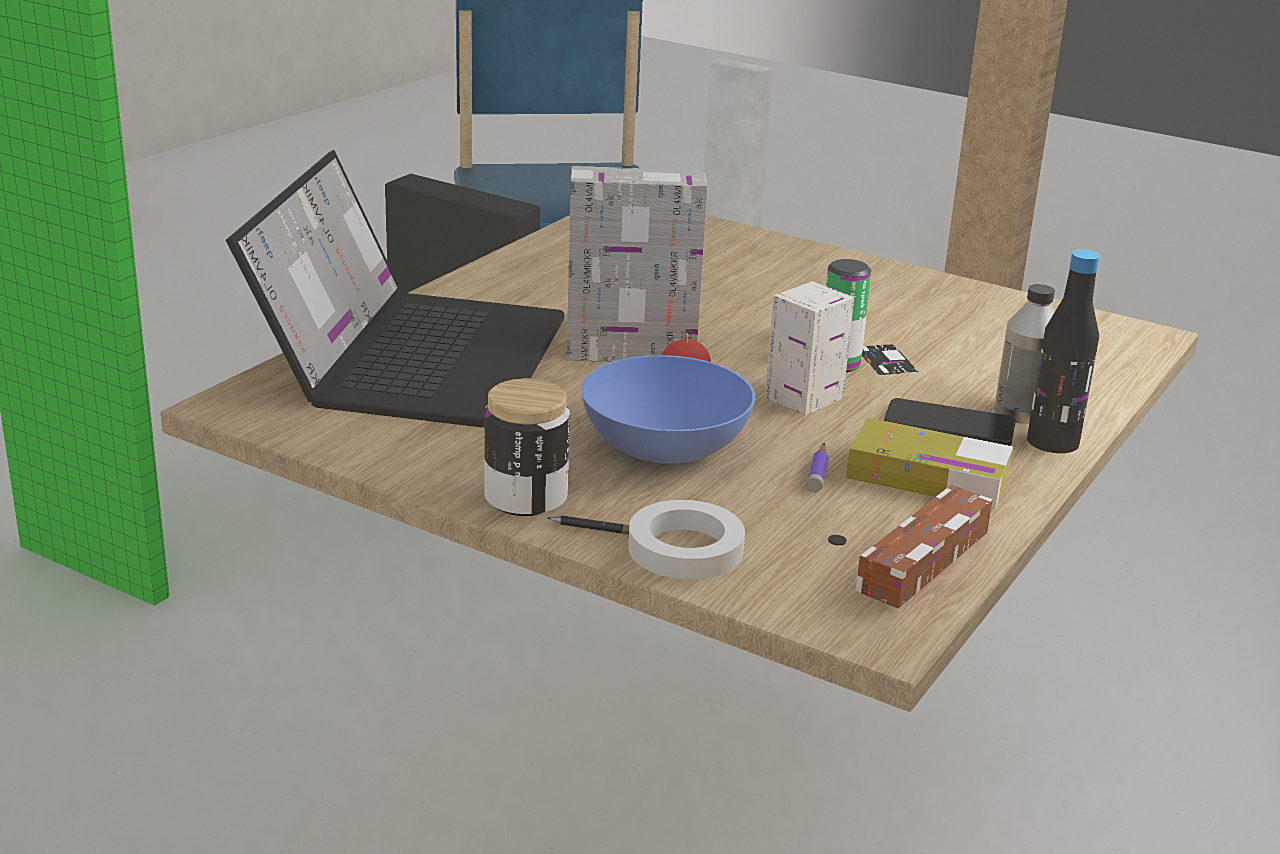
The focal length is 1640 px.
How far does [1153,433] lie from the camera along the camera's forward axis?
12.316 feet

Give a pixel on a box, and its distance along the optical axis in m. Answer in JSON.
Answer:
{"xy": [923, 546], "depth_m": 1.595}

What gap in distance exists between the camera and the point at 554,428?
5.434 feet

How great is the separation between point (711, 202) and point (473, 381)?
2391mm

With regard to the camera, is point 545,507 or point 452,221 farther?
point 452,221

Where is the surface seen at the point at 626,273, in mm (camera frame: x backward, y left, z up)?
(-1992, 16, 186)

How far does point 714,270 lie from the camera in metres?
2.340

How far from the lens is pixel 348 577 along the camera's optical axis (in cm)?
306.7

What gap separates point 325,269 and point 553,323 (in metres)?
0.301

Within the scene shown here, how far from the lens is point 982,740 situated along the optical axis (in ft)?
8.875

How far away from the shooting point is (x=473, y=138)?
554.8 cm

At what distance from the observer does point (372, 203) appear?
16.153ft

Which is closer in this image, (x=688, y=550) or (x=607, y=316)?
(x=688, y=550)

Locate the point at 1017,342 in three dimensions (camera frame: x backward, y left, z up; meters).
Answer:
(-1.903, -0.438, 0.098)

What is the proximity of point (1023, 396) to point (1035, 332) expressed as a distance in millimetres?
81

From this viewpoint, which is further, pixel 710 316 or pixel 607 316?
pixel 710 316

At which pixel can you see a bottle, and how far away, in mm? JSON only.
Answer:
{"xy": [1067, 362], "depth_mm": 1824}

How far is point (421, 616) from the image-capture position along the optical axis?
9.715ft

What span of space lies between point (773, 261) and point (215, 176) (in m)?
3.141
